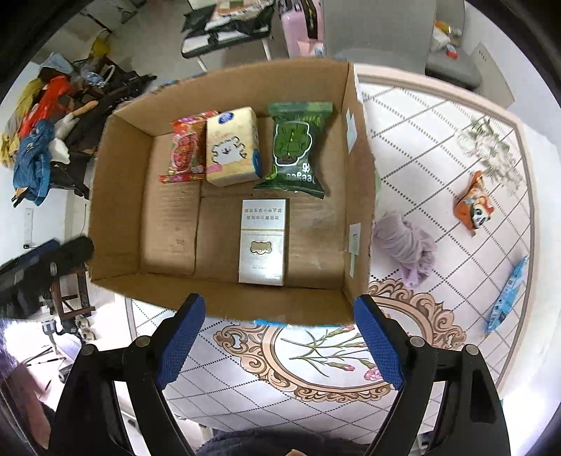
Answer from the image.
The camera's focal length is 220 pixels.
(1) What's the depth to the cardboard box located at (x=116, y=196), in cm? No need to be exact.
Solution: 26 cm from the camera.
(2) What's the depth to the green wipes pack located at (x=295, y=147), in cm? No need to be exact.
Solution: Close to 23 cm.
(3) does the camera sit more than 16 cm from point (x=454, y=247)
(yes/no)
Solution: yes
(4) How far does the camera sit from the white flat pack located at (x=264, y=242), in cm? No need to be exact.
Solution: Roughly 26 cm.
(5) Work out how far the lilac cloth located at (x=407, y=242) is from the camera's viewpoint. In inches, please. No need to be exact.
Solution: 9 in or so.
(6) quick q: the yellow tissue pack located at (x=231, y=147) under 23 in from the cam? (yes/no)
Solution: yes
